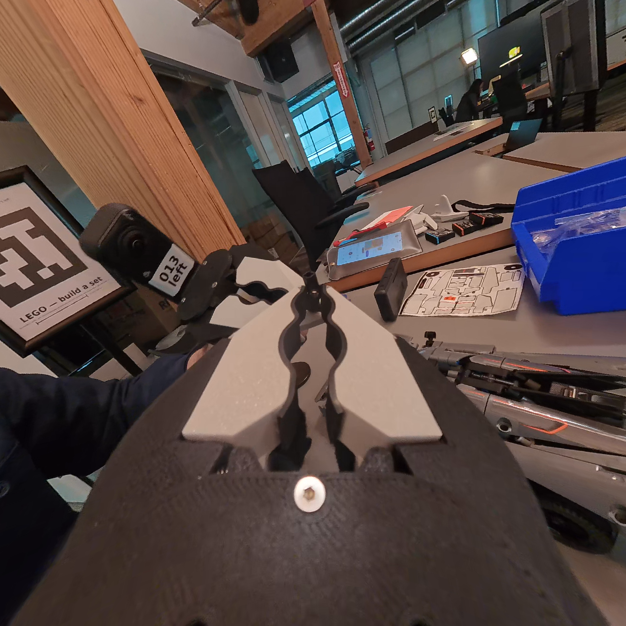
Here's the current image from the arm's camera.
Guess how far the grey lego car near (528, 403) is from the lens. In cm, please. Maybe 17.8 cm.
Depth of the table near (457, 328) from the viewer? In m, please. 0.361 m, roughly.
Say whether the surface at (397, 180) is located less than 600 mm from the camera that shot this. no
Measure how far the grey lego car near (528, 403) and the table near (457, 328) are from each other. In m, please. Estimated: 0.194 m.
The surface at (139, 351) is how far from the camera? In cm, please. That's 244.9 cm.
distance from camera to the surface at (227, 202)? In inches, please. It's roughly 131.4 in from the lens.
